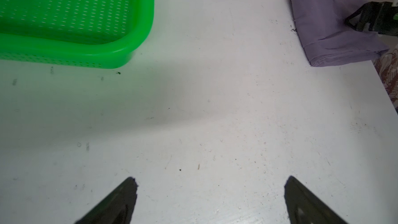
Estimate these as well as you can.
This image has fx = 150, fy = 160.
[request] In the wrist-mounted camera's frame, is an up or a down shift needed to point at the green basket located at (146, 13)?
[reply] Up
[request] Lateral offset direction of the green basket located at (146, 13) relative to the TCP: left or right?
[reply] Left
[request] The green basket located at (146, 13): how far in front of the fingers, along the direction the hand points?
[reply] Roughly 144 mm
